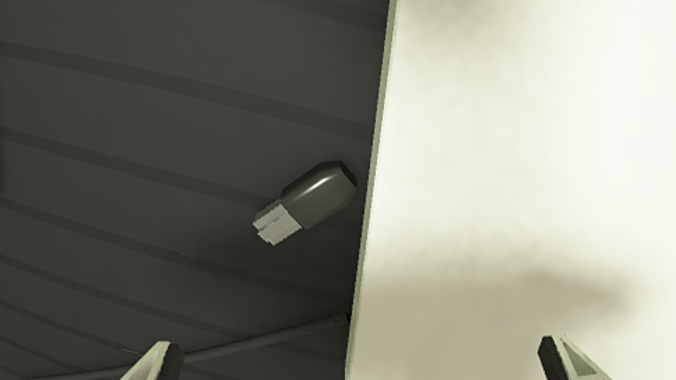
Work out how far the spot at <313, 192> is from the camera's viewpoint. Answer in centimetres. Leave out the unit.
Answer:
15.3
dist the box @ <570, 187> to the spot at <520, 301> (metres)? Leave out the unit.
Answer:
0.046
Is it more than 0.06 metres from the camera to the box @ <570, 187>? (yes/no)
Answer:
Yes.
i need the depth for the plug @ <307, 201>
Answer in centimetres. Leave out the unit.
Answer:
15.5
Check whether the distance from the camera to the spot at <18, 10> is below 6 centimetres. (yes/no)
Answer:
No.
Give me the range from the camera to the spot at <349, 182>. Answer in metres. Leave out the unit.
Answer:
0.153
